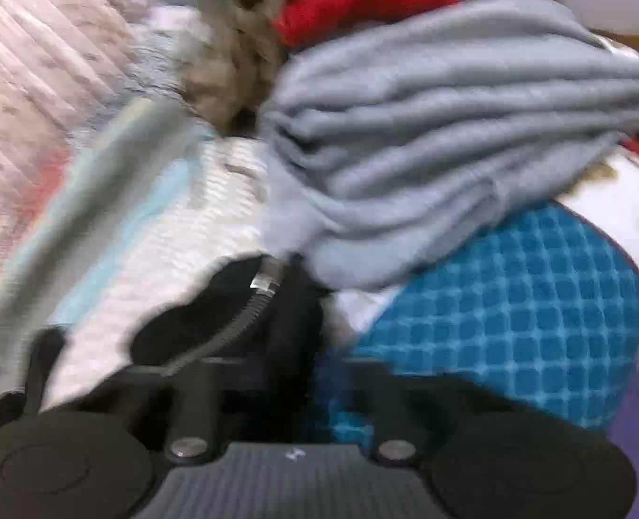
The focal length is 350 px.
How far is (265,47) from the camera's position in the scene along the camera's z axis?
247 mm

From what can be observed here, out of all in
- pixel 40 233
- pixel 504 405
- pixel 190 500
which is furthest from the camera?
pixel 40 233

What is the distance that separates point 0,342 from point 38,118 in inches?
36.56

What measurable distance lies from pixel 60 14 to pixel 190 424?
1.449 metres

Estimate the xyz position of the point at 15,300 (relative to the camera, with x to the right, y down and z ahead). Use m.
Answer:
(-0.498, 0.068, 0.421)

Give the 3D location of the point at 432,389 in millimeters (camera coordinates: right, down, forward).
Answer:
(28, 31, 78)

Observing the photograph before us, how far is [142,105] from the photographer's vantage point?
47.4 centimetres

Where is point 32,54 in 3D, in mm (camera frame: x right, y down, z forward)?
(-985, -732, 766)

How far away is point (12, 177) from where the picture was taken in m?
0.893

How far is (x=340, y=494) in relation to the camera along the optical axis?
4.5cm

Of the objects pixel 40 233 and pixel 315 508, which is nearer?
pixel 315 508

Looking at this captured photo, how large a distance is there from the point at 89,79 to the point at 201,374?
54.03 inches

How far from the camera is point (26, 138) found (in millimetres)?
881

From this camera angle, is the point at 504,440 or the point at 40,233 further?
the point at 40,233

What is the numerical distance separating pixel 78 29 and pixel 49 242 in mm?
997

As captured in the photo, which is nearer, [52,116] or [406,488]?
[406,488]

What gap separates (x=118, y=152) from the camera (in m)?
0.466

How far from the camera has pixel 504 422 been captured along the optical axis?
59mm

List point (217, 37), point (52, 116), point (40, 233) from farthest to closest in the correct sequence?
point (52, 116) > point (40, 233) > point (217, 37)

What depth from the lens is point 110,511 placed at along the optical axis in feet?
0.113

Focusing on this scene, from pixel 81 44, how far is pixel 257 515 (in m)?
1.440

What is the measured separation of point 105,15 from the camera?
2.891 feet

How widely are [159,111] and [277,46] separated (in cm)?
32.1
